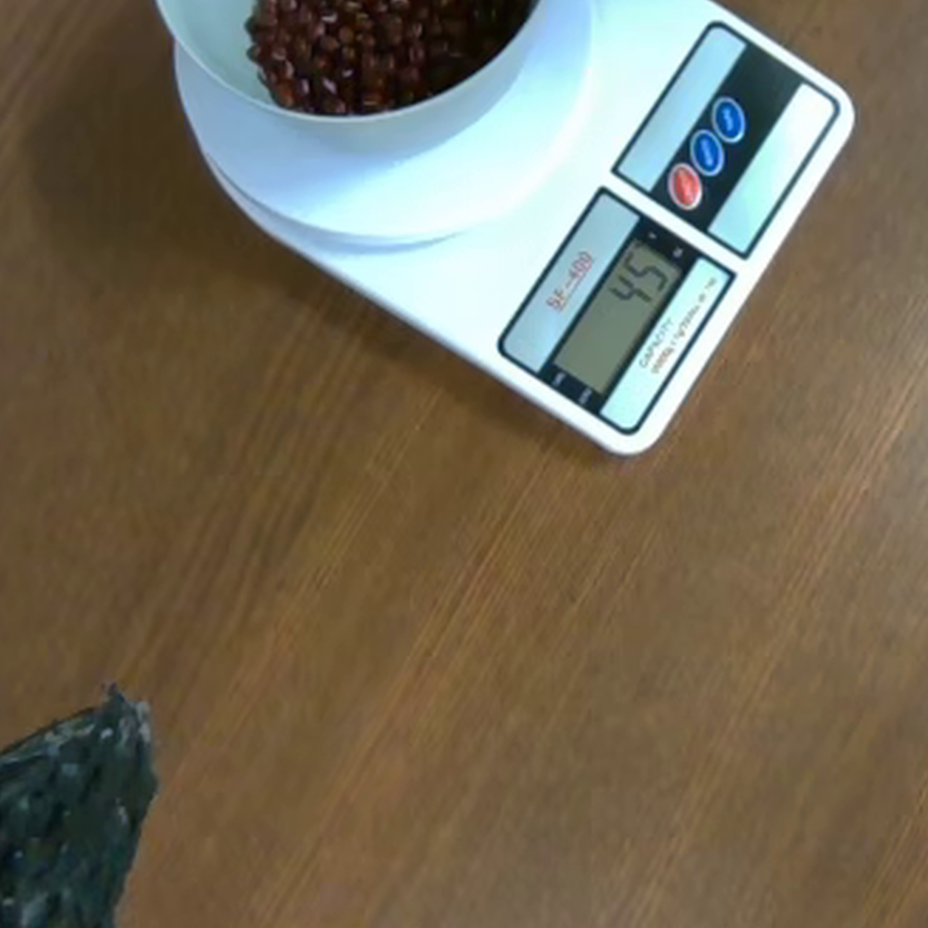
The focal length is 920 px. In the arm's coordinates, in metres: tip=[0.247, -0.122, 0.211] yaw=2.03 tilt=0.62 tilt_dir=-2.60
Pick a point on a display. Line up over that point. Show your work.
Display: at (623, 290)
Spot straight below the gripper: (623, 643)
Error right in the picture ≈ -0.001 m
Error up in the picture ≈ 0.119 m
Picture right, in the arm's axes = (cos(yaw), sin(yaw)) = (cos(2.03), sin(2.03)) = (-0.443, 0.896)
Picture up, in the arm's axes = (-sin(yaw), cos(yaw)) = (-0.896, -0.443)
Move = error right · picture right + error up · picture up = -0.001 · (-0.443, 0.896) + 0.119 · (-0.896, -0.443) = (-0.106, -0.054) m
New position = tip + move = (0.247, -0.122) + (-0.106, -0.054) = (0.141, -0.176) m
Length of the move = √((-0.106)² + (-0.054)²) = 0.119 m
Lined up before moving (within 0.02 m)? 0.119 ≥ 0.02, so no
